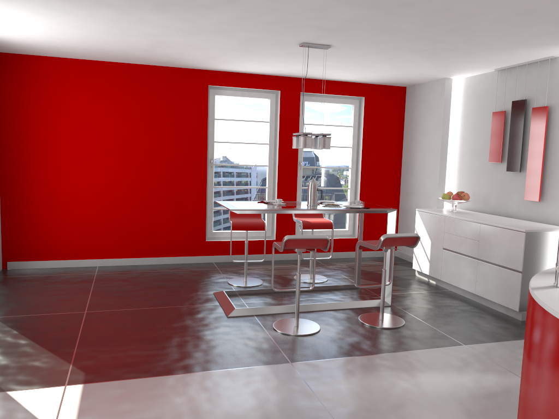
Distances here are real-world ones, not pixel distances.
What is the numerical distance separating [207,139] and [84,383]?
4109mm

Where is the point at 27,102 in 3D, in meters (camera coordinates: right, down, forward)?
(-3.04, -1.29, 5.82)

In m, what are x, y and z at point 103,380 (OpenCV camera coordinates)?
(-1.14, 1.11, 3.14)

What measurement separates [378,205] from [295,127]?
2.21 meters

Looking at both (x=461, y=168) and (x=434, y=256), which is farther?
(x=461, y=168)

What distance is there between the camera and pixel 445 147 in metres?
6.52

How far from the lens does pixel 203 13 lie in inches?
153

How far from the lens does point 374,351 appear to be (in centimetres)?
377

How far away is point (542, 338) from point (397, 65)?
4.23m

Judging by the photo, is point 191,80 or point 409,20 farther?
point 191,80

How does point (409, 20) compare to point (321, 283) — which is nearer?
point (409, 20)

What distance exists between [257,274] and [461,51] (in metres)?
3.43

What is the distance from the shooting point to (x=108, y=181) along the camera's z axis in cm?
620

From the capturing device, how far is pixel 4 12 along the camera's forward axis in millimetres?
4012

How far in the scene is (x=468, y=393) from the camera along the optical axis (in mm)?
3129

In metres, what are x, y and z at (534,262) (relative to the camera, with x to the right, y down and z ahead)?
(2.42, 0.50, 4.59)

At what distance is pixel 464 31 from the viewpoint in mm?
4133

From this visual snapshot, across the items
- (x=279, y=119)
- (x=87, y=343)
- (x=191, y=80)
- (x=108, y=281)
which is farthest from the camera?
(x=279, y=119)

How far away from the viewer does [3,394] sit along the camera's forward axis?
9.59 feet

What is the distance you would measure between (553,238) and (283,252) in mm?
3521

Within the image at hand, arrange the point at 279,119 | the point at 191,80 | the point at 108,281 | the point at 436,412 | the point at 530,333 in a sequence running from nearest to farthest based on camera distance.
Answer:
the point at 530,333, the point at 436,412, the point at 108,281, the point at 191,80, the point at 279,119

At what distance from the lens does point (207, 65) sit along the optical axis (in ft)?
20.1

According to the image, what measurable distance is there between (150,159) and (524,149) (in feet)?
14.8
